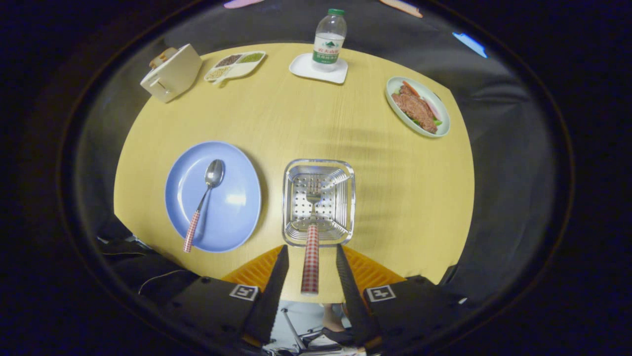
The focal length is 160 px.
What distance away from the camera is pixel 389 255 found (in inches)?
10.24

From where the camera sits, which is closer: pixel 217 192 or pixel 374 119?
pixel 217 192

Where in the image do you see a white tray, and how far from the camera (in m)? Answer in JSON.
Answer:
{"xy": [301, 66], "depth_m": 0.295}

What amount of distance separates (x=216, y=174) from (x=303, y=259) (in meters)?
0.228

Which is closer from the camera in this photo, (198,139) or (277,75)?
(198,139)

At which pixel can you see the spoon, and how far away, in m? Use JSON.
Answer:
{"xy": [214, 173], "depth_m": 0.243}

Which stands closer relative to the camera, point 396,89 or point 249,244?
point 249,244

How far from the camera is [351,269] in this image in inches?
3.94

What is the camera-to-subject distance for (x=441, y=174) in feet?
0.989

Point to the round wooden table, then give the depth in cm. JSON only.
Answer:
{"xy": [316, 113], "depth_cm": 29.1}

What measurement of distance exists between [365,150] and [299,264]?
0.872 ft

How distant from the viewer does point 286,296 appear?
234mm

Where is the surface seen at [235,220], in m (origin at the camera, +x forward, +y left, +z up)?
(0.243, 0.141, -0.069)

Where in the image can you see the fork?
[311, 246]

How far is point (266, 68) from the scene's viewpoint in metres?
0.297

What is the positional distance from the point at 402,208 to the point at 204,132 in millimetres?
440

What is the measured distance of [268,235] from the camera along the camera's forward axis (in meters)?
0.250

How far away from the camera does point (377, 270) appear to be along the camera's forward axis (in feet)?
0.310

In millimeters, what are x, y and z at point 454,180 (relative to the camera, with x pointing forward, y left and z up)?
(305, -348, 13)

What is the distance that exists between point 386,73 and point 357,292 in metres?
0.541

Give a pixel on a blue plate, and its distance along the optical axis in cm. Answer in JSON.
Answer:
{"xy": [234, 198], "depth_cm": 24.8}

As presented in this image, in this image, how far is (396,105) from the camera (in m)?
0.272

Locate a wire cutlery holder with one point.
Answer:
[348,198]
